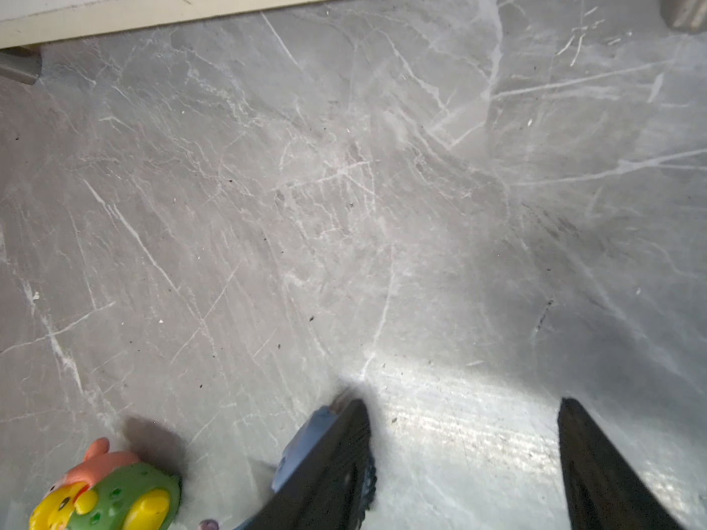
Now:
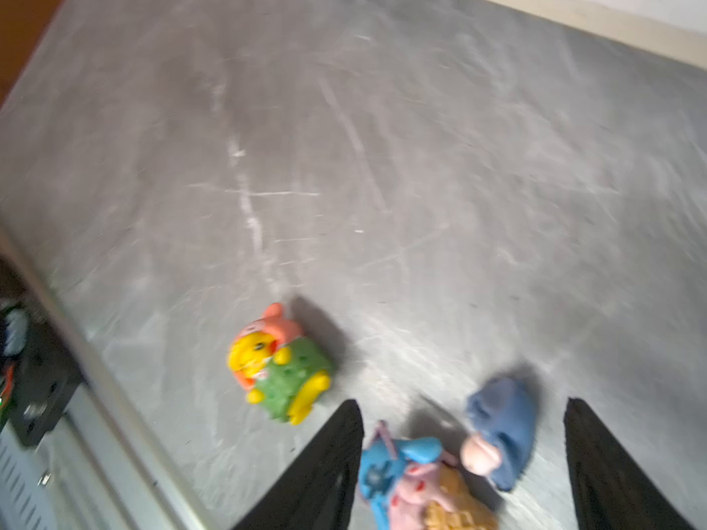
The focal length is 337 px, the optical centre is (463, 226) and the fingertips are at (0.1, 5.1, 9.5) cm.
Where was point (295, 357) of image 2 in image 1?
[103, 496]
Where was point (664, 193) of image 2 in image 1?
[405, 141]
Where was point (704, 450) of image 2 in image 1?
[519, 390]
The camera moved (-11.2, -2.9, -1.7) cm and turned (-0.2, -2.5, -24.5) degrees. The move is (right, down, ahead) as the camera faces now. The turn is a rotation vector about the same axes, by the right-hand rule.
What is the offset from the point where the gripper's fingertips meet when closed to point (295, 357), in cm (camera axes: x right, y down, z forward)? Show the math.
Same point in image 1: (103, 496)
Lens distortion: small
Corrected for the turn = (103, 496) rotated by (0.2, 2.5, 24.5) degrees = (60, 319)
Parallax in x = 60 - 295 = -235 px
Pixels from centre = 60 - 463 = -403 px
Depth = (focal length * move right - pixels from centre * move ahead) / parallax = (337 * (-11.2) - (-403) * (-1.7)) / (-235) = (-3774.4 - 685.1) / (-235) = -4459.5 / (-235) = 19.0 cm
Right of the camera ~ -9.5 cm
Down from the camera ~ 6.9 cm
From the fingertips = (right, down, depth) - fingertips = (-9.5, 6.9, 19.0) - (0.1, 5.1, 9.5) = (-9.6, 1.8, 9.5) cm
Between the fingers? no
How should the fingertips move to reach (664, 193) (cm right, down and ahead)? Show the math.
Same point in image 1: (405, 141)
Lens distortion: small
Corrected for the turn = (405, 141) rotated by (0.2, 2.5, 24.5) degrees = (460, 127)
Parallax in x = 460 - 664 = -204 px
Pixels from centre = 460 - 463 = -3 px
Depth = (focal length * move right - pixels from centre * move ahead) / parallax = (337 * (-11.2) - (-3) * (-1.7)) / (-204) = (-3774.4 - 5.1) / (-204) = -3779.5 / (-204) = 18.5 cm
Right of the camera = (x - centre x) * depth / focal length = (664 - 463) * 18.5 / 337 = 11.0 cm
Down from the camera = (y - centre y) * depth / focal length = (193 - 226) * 18.5 / 337 = -1.8 cm
From the fingertips = (right, down, depth) - fingertips = (11.0, -1.8, 18.5) - (0.1, 5.1, 9.5) = (10.9, -6.9, 9.0) cm
Between the fingers? no
